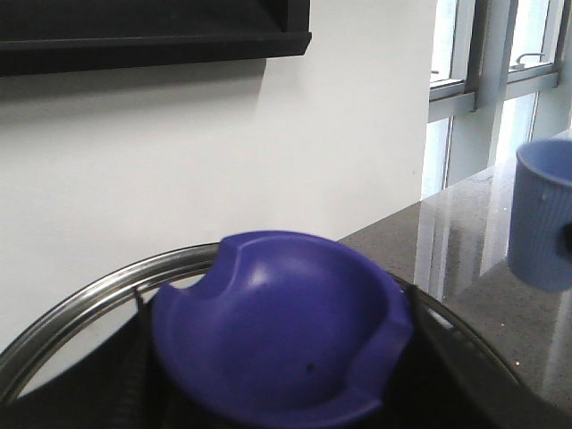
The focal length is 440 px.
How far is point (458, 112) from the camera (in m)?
1.466
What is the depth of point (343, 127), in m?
0.637
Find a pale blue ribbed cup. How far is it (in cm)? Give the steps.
Position in the image: (541, 221)
Opposite edges: (539, 141), (539, 288)
Size in pixels = 288 - 141 = 147 px
Physical size ≈ 12.6 cm
Distance = focal length × physical size / size in pixels = 440 × 12.6 / 147 = 37.7 cm
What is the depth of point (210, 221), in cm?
52.4
